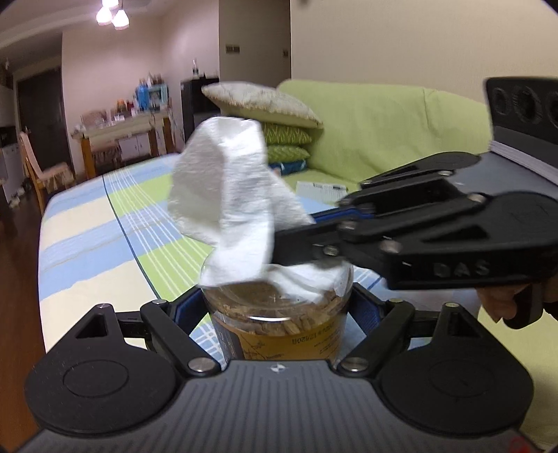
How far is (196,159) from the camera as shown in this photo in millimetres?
121

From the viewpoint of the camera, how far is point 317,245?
0.353ft

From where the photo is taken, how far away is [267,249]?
0.335ft

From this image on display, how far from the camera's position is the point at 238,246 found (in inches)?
4.16

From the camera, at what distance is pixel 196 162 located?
0.398ft

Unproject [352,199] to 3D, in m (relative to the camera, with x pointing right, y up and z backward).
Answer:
(0.037, 0.015, -0.138)

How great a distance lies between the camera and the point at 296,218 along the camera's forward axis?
0.124m

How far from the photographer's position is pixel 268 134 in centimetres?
85.8

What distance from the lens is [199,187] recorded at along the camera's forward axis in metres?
0.126

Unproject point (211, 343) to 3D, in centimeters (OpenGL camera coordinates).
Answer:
(-5.5, -9.2, -19.0)
